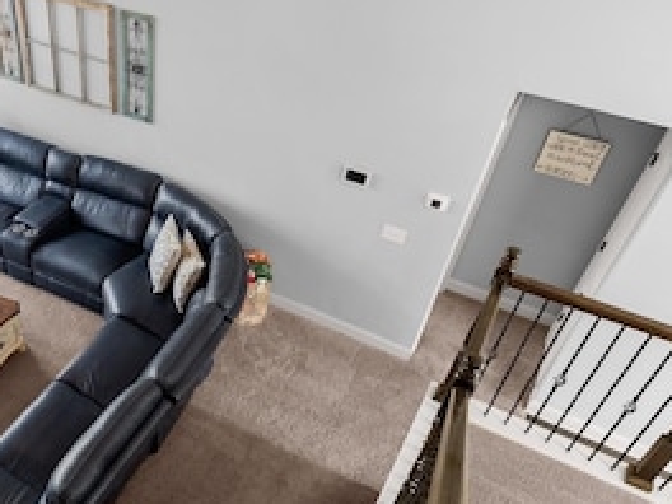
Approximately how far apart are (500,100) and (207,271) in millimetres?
2240

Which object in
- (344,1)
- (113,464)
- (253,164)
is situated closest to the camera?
(113,464)

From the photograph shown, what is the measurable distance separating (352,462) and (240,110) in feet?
9.01

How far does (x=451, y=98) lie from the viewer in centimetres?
458

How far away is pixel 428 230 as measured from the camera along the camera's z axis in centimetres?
508

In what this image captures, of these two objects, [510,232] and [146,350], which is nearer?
[146,350]

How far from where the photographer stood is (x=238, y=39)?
4.80 metres

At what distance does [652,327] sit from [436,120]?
1924 millimetres

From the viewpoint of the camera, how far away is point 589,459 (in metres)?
3.89

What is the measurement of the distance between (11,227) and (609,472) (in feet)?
15.4

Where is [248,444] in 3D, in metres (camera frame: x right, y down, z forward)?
(-0.66, 1.39, 4.62)

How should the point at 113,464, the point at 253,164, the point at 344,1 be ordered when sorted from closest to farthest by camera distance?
the point at 113,464 < the point at 344,1 < the point at 253,164

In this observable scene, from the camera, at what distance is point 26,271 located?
5.33 metres

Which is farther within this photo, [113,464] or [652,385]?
[652,385]

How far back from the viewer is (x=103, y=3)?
4.95 m

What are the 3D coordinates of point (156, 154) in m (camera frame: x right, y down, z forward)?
(-1.60, -0.86, 5.53)

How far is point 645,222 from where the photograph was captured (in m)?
4.57

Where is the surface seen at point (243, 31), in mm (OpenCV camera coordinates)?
(-719, -1580, 4757)

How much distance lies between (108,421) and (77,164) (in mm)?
2955

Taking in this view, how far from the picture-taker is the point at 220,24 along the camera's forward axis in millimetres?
4780

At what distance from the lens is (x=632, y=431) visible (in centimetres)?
535

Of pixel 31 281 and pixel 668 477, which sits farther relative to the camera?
pixel 31 281

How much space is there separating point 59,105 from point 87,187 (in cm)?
80
